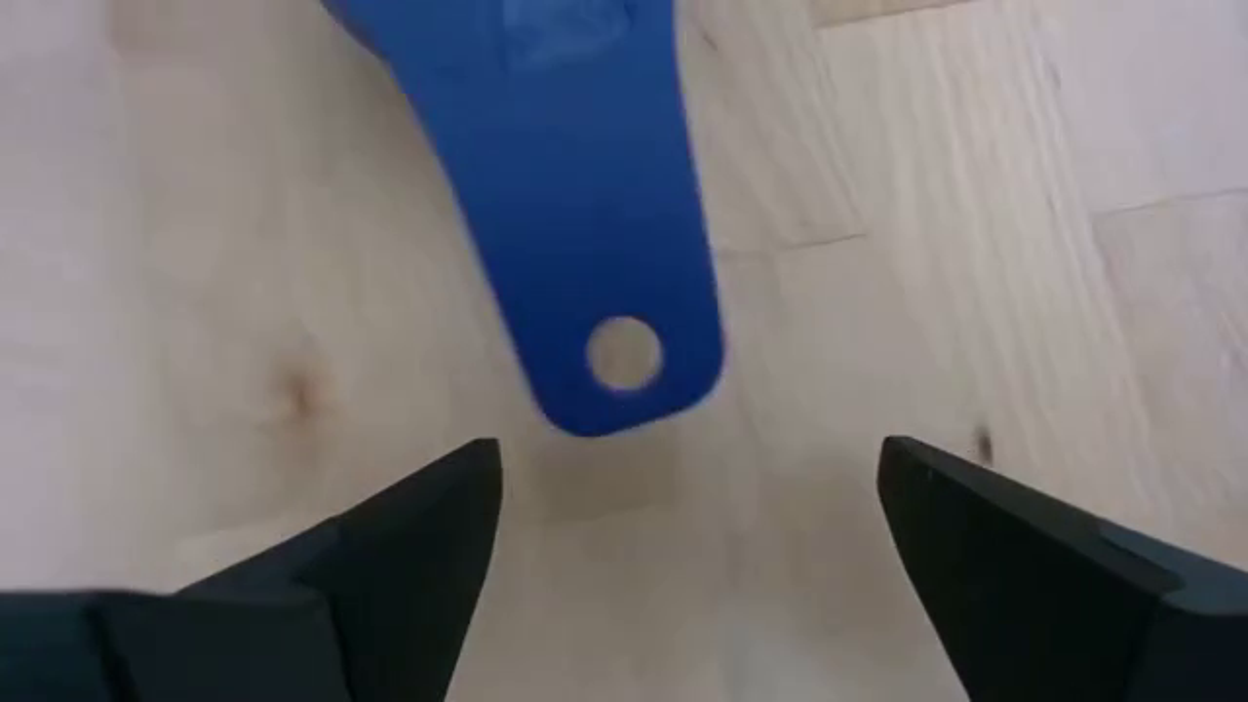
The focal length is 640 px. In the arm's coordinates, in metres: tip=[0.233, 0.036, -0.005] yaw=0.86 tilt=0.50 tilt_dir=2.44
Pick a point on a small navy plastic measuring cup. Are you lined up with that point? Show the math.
Small navy plastic measuring cup: at (539, 80)
Going straight down, the gripper lands at: (683, 462)
Offset right in the image ≈ -0.021 m
Offset up in the image ≈ 0.049 m
Image right, in the arm's axes = (cos(yaw), sin(yaw)) = (cos(0.86), sin(0.86)) = (0.652, 0.758)
Image up, in the arm's axes = (-sin(yaw), cos(yaw)) = (-0.758, 0.652)
Move = offset right · image right + offset up · image up = -0.021 · (0.652, 0.758) + 0.049 · (-0.758, 0.652) = (-0.051, 0.016) m
New position = tip + move = (0.233, 0.036) + (-0.051, 0.016) = (0.182, 0.052) m
Distance to move = √((-0.051)² + 0.016²) = 0.053 m
Lined up (within 0.02 m)? 0.053 ≥ 0.02, so no
